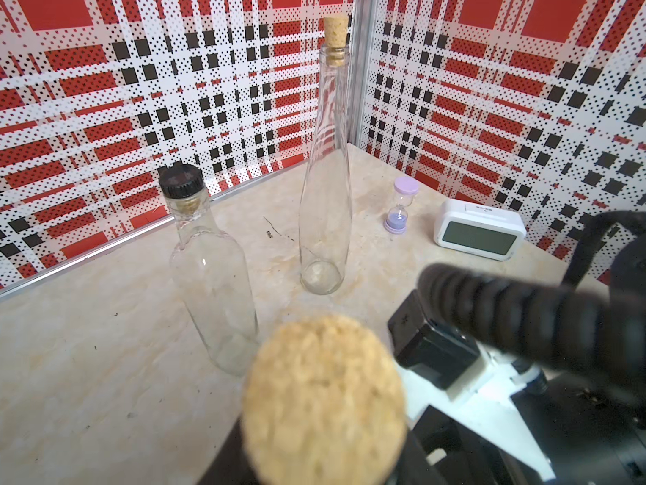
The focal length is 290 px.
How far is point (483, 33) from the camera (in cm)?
51.6
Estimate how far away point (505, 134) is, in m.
0.56
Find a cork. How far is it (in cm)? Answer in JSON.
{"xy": [323, 422], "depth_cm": 5.9}
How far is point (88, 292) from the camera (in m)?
0.44
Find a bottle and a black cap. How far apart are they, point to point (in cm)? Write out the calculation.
Bottle: pixel (326, 205), depth ≈ 35.4 cm
Black cap: pixel (182, 178), depth ≈ 20.2 cm
Gap across the image ≈ 10.7 cm
Depth gap = 35.4 − 20.2 = 15.2 cm
Total distance = √(gap across the image² + depth gap²) = √(10.7² + 15.2²) = 18.6 cm
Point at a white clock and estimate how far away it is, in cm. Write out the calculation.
Location: (478, 229)
Edge pixels: (475, 253), (485, 206)
Size in the image = √((485 − 475)² + (253 − 206)²) = 48 px
Physical size ≈ 8.2 cm
Distance = focal length × physical size / size in the image = 290 × 8.2 / 48 = 49.5 cm
